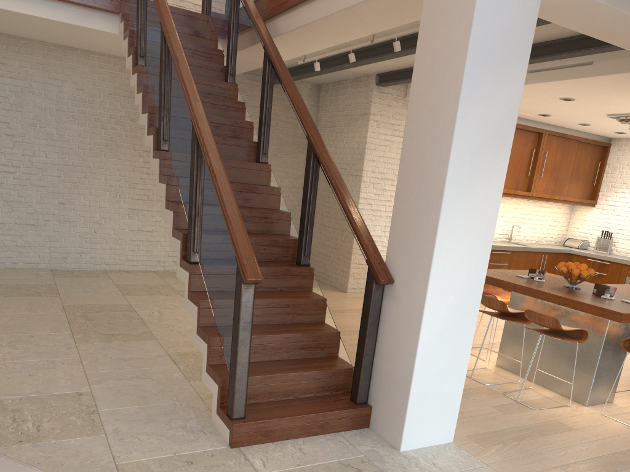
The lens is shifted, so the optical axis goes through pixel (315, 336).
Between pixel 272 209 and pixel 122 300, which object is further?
pixel 122 300

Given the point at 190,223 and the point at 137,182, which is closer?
the point at 190,223

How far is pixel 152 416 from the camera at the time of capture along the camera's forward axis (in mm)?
3501

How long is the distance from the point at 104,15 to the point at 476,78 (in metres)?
4.68

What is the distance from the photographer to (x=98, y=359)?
4.38m

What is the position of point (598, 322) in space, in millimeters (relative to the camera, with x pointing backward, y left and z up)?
(-4411, -2335, 111)

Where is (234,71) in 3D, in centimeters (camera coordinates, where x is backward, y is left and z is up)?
(-543, 81, 268)

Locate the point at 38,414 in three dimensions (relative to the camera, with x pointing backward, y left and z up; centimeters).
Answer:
(-336, 173, -49)

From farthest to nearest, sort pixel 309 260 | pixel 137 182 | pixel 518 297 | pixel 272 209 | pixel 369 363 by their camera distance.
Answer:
pixel 137 182, pixel 518 297, pixel 272 209, pixel 309 260, pixel 369 363

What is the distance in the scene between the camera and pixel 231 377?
318cm

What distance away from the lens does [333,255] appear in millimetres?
3894

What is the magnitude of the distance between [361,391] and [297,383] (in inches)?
17.2

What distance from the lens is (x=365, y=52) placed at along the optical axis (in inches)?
235

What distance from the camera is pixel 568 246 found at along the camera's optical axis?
979 centimetres

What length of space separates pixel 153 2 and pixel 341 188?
2557 millimetres

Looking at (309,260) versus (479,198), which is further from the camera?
(309,260)

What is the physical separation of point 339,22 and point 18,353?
12.4 ft

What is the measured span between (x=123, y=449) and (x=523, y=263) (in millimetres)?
7528

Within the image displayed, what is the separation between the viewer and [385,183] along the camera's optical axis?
7.80m

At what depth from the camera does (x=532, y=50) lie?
5.14 meters

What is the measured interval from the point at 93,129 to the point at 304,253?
4643mm

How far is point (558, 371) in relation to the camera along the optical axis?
15.6 ft

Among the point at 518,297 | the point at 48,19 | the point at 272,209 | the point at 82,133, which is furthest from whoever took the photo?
the point at 82,133
